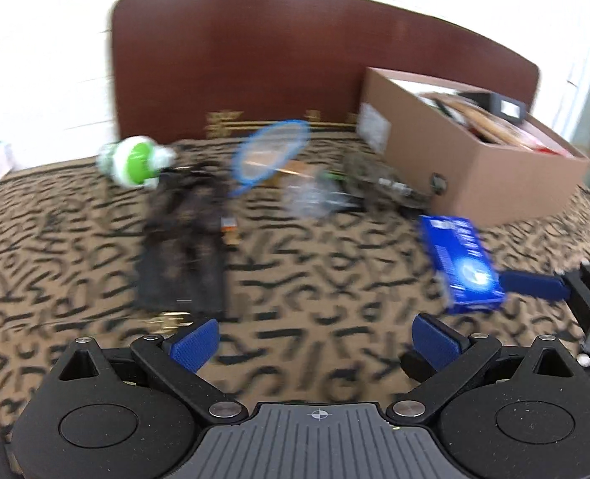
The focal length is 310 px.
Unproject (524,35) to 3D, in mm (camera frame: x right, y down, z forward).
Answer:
(507, -472, 449)

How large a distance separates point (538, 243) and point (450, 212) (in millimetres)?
160

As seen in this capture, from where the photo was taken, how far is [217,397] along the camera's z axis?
0.214 feet

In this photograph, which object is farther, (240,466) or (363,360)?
(363,360)

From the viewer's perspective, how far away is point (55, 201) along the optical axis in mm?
305

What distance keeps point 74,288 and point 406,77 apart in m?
0.533

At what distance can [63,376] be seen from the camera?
6.4cm

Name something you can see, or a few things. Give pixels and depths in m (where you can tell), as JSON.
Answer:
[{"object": "brown cardboard box", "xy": [472, 168], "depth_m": 0.264}, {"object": "black pouch", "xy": [183, 247], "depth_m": 0.223}, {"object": "blue mesh racket", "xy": [269, 152]}, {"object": "blue box", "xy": [462, 261], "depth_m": 0.257}, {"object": "dark wooden headboard", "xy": [262, 64], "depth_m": 0.410}, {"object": "green-white bottle", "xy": [135, 162], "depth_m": 0.310}]

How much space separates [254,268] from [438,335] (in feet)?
0.586

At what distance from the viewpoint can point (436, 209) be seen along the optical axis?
0.330 metres

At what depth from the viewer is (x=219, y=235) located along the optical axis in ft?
0.801

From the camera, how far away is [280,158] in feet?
1.020

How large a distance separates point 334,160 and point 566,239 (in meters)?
0.378

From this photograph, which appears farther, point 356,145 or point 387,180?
point 356,145

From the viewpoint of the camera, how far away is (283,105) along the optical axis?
46.0 centimetres

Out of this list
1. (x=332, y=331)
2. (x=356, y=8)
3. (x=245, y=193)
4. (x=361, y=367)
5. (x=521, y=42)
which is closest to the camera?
(x=361, y=367)

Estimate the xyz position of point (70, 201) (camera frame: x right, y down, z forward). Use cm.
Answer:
(-27.0, -4.5, 30.1)

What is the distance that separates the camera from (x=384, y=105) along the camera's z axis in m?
0.403
